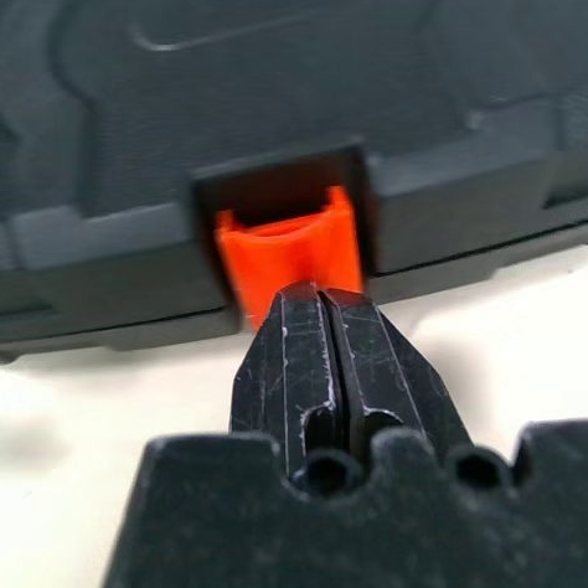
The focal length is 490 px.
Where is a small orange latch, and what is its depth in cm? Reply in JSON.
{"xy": [313, 247], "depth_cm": 10.1}
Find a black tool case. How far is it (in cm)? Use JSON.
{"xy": [498, 129], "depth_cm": 8.9}
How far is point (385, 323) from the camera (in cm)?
9.2
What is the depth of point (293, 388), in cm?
6.8
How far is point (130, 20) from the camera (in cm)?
11.7
